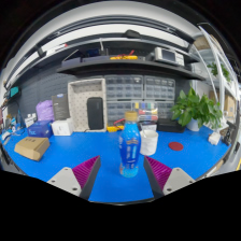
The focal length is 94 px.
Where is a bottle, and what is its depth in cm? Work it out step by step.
Position in the image: (129, 148)
Edge pixels: (120, 144), (140, 144)
Span in the image = 140 - 120 = 20 px
Actual span ≈ 5.4 cm
Depth = focal length · actual span / span in the image = 94 · 5.4 / 20 = 25.4 cm
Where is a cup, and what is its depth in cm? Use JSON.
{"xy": [150, 141], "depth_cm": 35.4}
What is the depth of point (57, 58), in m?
0.579
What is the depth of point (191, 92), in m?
0.525
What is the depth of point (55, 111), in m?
0.574
